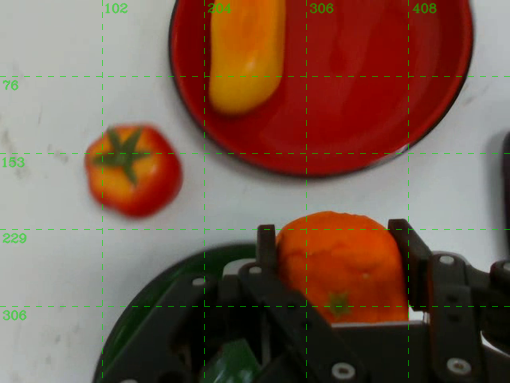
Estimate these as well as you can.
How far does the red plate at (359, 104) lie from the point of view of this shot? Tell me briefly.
About 39.7 cm.
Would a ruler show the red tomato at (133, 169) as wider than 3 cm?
Yes.
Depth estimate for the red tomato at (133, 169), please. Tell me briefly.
Estimated at 35.8 cm.
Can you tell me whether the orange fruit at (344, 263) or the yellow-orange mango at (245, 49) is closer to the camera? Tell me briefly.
I'd say the orange fruit.
